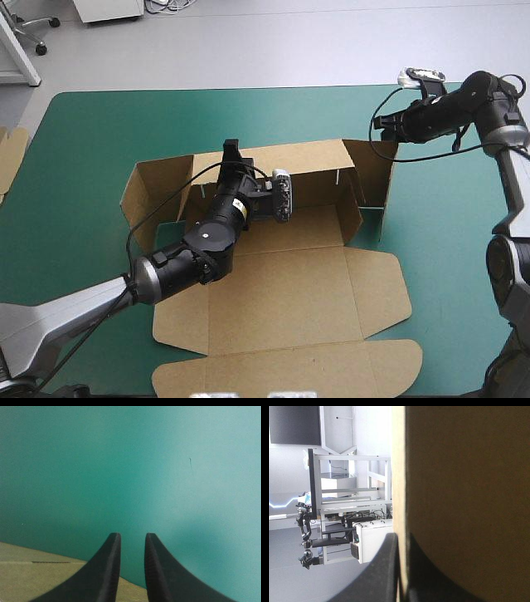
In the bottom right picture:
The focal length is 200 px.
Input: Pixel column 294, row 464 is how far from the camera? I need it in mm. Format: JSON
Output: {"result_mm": 5290}
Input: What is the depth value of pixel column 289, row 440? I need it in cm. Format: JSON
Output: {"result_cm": 520.3}
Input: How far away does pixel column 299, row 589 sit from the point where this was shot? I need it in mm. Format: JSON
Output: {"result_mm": 3346}
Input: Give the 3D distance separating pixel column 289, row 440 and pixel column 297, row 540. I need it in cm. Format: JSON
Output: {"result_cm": 252.3}
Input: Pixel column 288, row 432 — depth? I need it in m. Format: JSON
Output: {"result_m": 5.152}
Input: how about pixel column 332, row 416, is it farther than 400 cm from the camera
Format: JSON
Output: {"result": true}
